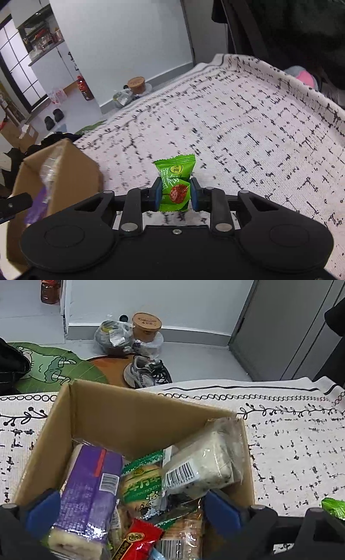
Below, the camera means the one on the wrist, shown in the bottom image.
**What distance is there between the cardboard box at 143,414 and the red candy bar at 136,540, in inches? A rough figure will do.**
4 inches

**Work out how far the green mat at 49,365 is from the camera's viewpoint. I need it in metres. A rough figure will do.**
1.01 metres

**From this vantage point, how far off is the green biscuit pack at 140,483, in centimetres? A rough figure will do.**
23 centimetres

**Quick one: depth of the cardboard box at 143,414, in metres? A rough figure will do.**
0.23 metres

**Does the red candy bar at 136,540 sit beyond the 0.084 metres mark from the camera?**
yes

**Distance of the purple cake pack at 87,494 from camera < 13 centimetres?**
no

